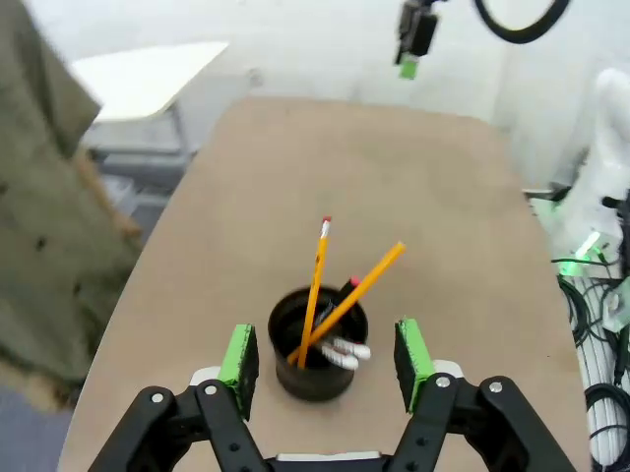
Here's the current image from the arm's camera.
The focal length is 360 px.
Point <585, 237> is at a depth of 59.9 cm.
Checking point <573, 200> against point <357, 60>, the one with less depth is point <573, 200>.
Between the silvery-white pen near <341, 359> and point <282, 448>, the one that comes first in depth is the silvery-white pen near <341, 359>.
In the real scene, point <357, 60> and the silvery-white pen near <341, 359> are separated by 162.5 cm, point to point.
